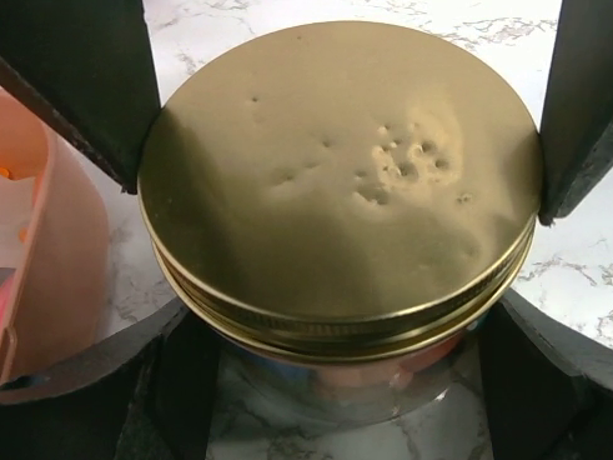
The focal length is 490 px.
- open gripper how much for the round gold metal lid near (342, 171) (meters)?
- Approximately 0.078 m.
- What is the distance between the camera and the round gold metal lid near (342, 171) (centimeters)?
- Approximately 9.4 cm.
